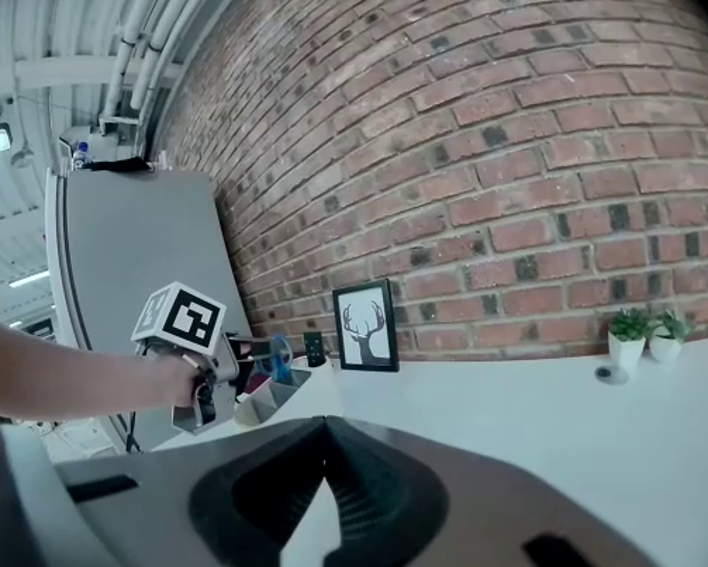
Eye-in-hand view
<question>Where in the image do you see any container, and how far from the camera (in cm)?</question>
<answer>(x=268, y=397), 30.6 centimeters</answer>
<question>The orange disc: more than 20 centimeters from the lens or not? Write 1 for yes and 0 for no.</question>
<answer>orange disc not visible</answer>
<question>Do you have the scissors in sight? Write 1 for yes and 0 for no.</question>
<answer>1</answer>
